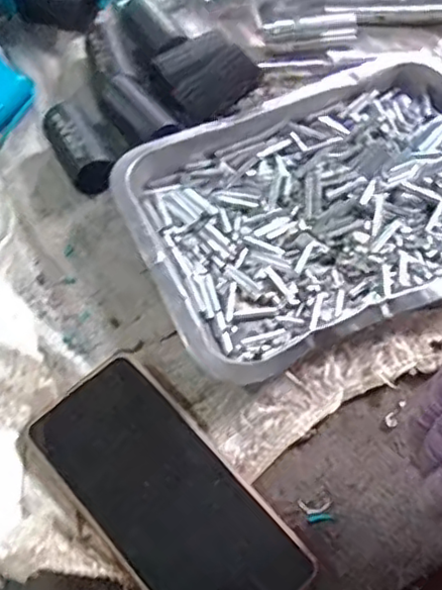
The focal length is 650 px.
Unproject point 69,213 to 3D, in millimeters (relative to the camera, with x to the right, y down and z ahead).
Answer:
(-106, -56, 450)

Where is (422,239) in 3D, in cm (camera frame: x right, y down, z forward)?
(12.8, -3.5, 42.4)

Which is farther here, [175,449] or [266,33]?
[266,33]

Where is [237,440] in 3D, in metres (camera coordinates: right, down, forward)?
(0.009, 0.082, 0.363)

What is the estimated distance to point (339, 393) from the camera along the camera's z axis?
1.222 feet

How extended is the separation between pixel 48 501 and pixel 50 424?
41 millimetres

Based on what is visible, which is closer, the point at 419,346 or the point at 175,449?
the point at 175,449

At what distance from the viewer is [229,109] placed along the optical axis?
18.53 inches

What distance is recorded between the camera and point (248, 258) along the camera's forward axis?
0.417 m

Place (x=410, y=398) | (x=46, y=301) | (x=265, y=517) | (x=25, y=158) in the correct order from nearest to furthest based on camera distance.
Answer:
(x=265, y=517) → (x=410, y=398) → (x=46, y=301) → (x=25, y=158)

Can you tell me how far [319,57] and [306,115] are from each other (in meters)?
0.088

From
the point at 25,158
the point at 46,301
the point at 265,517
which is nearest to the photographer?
the point at 265,517

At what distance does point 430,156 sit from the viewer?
17.55 inches

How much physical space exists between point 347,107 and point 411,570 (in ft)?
0.980

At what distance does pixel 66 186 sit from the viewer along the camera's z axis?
1.516ft

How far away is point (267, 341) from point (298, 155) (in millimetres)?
138

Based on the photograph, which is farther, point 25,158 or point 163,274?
point 25,158

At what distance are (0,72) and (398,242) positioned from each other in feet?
1.013

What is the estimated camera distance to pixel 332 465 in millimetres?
358

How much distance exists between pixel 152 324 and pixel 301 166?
147 millimetres

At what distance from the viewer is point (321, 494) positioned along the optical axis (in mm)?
350

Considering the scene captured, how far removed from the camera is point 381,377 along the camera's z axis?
14.71 inches

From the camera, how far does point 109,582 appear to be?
32.4 centimetres
